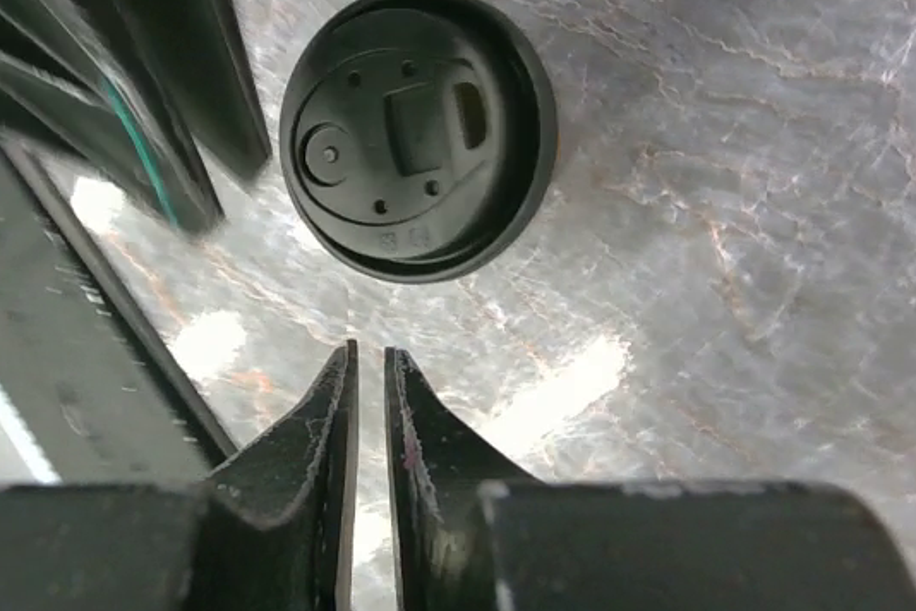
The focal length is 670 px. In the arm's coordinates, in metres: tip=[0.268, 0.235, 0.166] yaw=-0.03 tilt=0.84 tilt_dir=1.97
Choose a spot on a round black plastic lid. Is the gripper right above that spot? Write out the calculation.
Round black plastic lid: at (419, 119)
Going straight down, the gripper lands at: (522, 279)
Error right in the image ≈ -0.007 m
Error up in the image ≈ 0.058 m
Image right, in the arm's axes = (cos(yaw), sin(yaw)) = (cos(-0.03), sin(-0.03)) = (1.000, -0.030)
Image up, in the arm's axes = (-sin(yaw), cos(yaw)) = (0.030, 1.000)
Move = error right × image right + error up × image up = -0.007 × (1.000, -0.030) + 0.058 × (0.030, 1.000) = (-0.005, 0.058) m
Target = tip + move = (0.268, 0.235) + (-0.005, 0.058) = (0.263, 0.293) m
Length of the move = √((-0.005)² + 0.058²) = 0.058 m
Lined up (within 0.02 m)? 0.058 ≥ 0.02, so no
